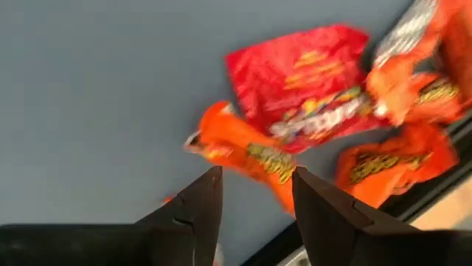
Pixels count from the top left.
Q1. If a scanner moves across this frame left to right, which of the packet @ (297,76) or the orange-red candy @ (380,168) gets scanned earlier?
A1. the packet

Q2. Suppose the image is rotated 180 degrees. Which of the packet @ (297,76) or the orange-red candy @ (380,168) would end up nearer the top edge?
A2. the orange-red candy

Q3. If the packet @ (297,76) rolls and bumps the orange-red candy @ (380,168), does the orange-red candy @ (380,168) get pushed right or left as the camera sees it?
A3. right

